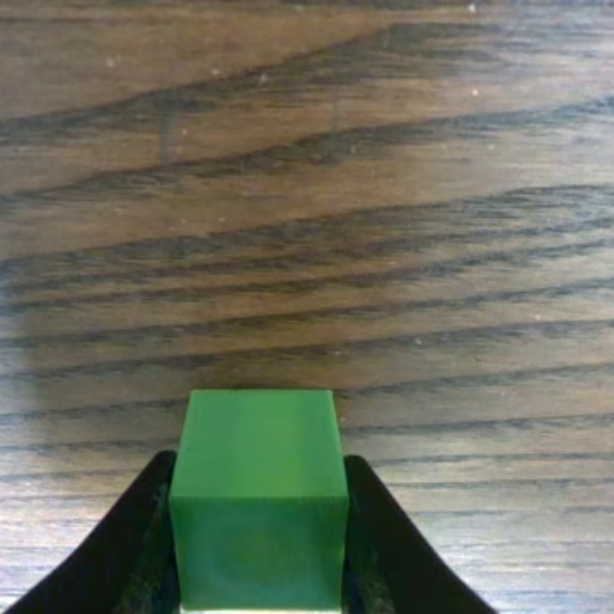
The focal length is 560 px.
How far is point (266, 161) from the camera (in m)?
0.084
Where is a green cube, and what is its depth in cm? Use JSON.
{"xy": [260, 495], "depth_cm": 7.6}
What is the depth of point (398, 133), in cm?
8.1
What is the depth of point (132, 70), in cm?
8.0
